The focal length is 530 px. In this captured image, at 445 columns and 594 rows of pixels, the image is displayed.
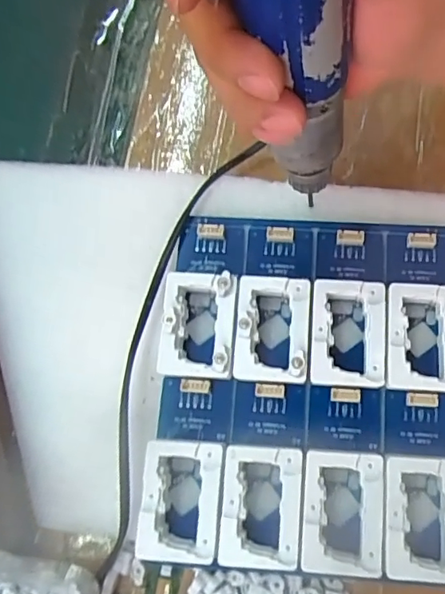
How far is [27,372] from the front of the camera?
0.326 meters

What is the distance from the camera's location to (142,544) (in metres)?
0.271

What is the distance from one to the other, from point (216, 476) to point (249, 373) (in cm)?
5.4

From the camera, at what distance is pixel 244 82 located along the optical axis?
0.182 metres

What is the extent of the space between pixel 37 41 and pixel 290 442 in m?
0.330

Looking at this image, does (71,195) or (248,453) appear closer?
(248,453)

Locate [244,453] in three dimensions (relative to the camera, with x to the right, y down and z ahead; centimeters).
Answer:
(1.3, 8.0, 27.4)

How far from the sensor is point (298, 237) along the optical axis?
30.9cm

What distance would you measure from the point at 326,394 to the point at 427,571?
9.7 cm

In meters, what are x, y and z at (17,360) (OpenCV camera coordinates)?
(-0.117, 0.037, 0.327)

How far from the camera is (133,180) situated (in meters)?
0.337

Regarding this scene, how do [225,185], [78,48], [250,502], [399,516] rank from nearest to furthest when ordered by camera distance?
[399,516]
[250,502]
[225,185]
[78,48]

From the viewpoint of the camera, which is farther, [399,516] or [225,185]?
[225,185]

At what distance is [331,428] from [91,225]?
0.188 m

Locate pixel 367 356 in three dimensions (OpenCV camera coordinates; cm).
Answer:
(7.9, 3.1, 27.6)

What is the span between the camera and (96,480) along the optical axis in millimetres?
300

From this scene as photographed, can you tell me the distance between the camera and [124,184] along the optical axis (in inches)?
13.28

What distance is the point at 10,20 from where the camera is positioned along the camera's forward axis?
0.398 m

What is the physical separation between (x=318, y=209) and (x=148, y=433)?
16.2 centimetres

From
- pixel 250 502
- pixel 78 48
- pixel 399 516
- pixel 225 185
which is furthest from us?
pixel 78 48

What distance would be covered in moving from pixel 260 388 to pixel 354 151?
0.161 metres

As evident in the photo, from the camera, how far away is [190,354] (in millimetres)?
305

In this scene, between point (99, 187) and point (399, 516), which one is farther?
point (99, 187)
